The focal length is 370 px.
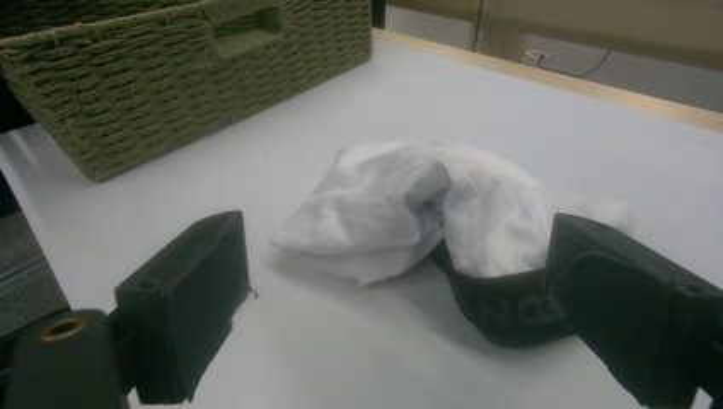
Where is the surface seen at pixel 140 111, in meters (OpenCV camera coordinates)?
(-0.189, -0.080, 0.316)

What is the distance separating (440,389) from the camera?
0.630ft

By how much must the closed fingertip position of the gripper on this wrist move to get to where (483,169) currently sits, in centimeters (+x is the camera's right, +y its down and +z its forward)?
(6.0, -2.6, 9.7)

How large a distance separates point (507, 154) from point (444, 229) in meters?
0.164

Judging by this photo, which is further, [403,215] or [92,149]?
[92,149]

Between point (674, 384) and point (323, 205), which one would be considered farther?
point (323, 205)

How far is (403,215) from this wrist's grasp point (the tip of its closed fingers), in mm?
101

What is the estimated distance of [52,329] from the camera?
0.059 m

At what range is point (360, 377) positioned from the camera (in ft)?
0.650

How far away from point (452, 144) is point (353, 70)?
20.8 cm

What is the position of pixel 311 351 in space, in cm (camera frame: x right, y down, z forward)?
(-2.8, 8.3, 20.9)

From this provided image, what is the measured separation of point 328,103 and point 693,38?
2.800ft

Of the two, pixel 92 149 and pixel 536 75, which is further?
pixel 536 75

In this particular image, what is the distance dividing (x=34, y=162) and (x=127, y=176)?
4.21 inches

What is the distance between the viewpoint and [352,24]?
447 mm

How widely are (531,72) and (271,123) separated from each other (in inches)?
14.90

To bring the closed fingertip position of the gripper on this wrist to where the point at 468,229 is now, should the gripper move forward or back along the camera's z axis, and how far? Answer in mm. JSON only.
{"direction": "forward", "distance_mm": 87}

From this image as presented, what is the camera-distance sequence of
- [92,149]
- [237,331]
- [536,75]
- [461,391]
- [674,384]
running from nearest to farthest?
[674,384], [461,391], [237,331], [92,149], [536,75]

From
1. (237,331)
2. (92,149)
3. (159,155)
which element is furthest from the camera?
(159,155)

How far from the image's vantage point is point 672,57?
821 mm

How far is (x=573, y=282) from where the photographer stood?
84mm

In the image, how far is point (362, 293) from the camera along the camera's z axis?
236 millimetres

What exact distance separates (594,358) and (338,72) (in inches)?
15.54

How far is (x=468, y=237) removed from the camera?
7.82 inches

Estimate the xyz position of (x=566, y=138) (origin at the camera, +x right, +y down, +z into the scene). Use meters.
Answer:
(0.201, -0.064, 0.360)

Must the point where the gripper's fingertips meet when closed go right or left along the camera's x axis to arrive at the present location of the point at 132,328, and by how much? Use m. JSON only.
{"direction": "left", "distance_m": 0.049}

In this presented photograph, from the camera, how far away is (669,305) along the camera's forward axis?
0.062 meters
